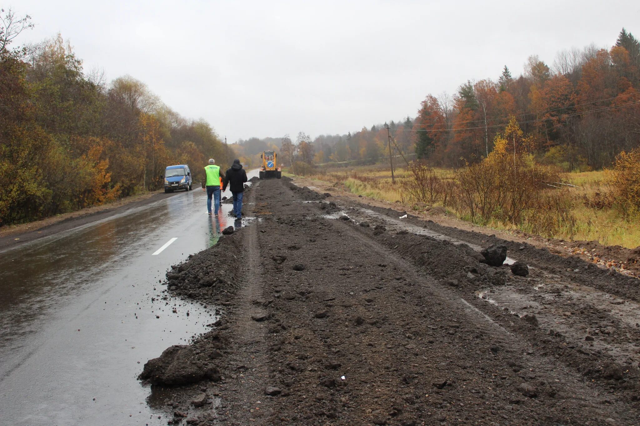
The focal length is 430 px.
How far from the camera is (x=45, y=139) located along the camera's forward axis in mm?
17688

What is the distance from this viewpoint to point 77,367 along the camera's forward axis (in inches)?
168

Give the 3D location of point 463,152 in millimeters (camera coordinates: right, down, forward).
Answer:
(21535, -9159, 65188)

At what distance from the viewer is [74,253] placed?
33.3 ft

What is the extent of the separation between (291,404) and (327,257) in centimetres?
532

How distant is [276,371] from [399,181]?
3500 cm

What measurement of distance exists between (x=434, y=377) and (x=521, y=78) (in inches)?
3434

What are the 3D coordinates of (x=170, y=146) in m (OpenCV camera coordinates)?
(-21.41, -9.55, 61.97)

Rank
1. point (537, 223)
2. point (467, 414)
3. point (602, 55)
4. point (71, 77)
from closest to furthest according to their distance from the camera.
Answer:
point (467, 414) → point (537, 223) → point (71, 77) → point (602, 55)

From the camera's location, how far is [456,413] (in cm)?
315

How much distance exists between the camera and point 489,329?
4758 mm

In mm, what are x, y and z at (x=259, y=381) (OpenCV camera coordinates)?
(-526, 1474, 3789)

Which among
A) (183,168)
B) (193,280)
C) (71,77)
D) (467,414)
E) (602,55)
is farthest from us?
(602,55)

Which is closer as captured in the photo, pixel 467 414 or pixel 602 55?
pixel 467 414

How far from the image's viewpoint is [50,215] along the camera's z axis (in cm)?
1947

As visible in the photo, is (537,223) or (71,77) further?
(71,77)

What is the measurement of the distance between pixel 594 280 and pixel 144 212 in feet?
57.7

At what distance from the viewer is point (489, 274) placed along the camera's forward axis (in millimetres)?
6941

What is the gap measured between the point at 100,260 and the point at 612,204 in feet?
66.7

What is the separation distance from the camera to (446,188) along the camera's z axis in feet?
65.0

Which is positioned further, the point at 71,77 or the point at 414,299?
the point at 71,77

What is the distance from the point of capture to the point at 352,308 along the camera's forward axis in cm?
556

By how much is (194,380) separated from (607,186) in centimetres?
2323
